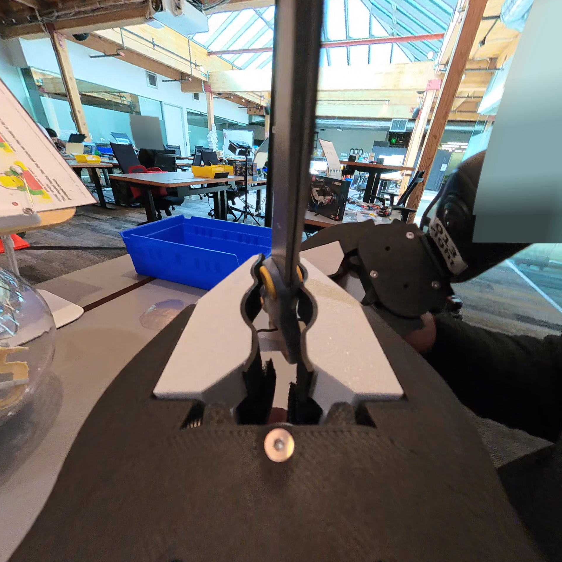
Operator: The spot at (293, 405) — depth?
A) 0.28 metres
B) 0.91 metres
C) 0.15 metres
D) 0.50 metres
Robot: A) 0.28 metres
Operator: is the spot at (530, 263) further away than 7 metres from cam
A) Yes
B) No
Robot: B) No
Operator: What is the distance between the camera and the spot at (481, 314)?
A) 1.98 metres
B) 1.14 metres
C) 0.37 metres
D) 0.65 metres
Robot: A) 1.98 metres
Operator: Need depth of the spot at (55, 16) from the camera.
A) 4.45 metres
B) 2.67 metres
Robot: A) 4.45 metres
